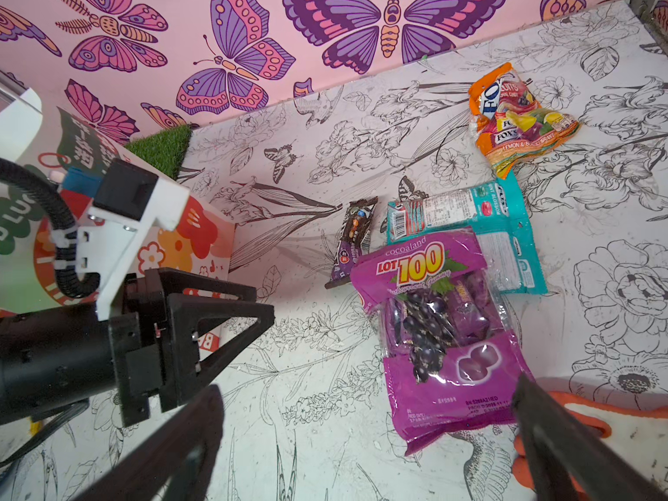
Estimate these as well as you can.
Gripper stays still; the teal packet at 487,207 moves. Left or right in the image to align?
left
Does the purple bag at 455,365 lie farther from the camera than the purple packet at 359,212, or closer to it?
closer
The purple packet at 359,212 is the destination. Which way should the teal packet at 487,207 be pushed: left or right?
left
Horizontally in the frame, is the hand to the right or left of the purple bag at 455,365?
left
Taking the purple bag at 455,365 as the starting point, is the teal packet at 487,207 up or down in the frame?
up
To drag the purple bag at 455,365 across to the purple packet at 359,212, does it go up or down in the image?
up
